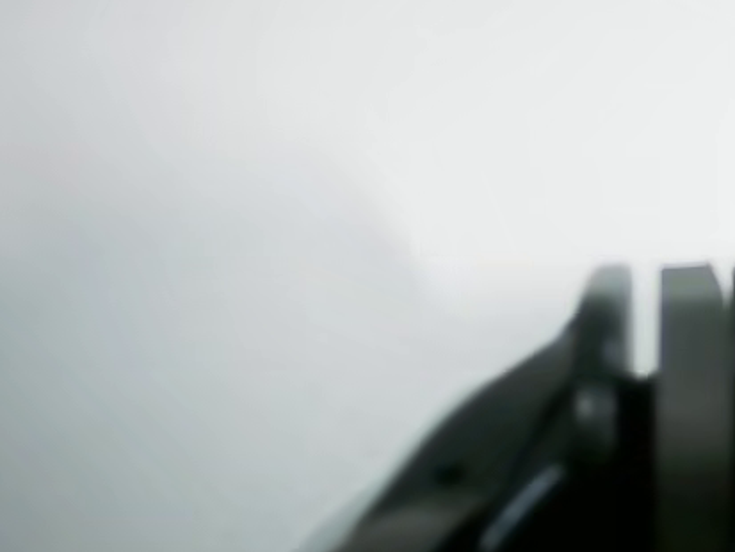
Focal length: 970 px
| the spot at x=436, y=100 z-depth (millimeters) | 167 |
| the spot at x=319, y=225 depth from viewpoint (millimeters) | 167 |
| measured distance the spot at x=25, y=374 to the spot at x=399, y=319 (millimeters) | 60 |
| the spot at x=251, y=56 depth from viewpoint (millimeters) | 178 |
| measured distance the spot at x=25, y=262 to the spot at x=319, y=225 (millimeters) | 48 |
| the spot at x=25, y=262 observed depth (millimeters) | 180 |
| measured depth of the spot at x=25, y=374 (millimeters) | 177 |
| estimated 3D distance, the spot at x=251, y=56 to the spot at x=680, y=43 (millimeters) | 72 |
